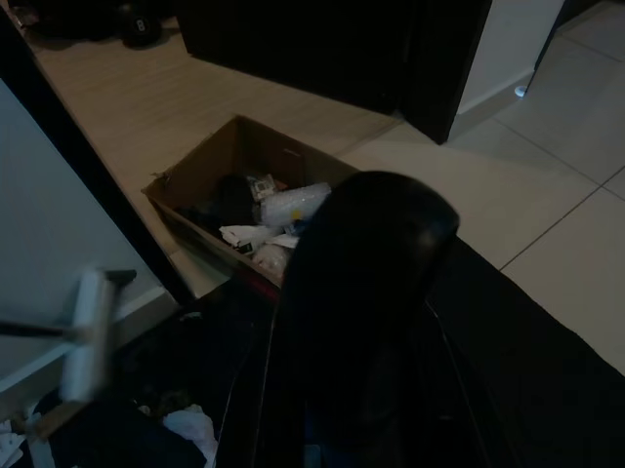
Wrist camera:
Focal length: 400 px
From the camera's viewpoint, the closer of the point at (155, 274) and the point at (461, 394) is the point at (461, 394).
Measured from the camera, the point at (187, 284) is 86.0 centimeters away.
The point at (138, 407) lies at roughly 70.8 centimeters from the camera.
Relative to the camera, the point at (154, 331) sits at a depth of 79.4 centimeters.
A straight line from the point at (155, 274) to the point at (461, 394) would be 72.6 centimeters long.
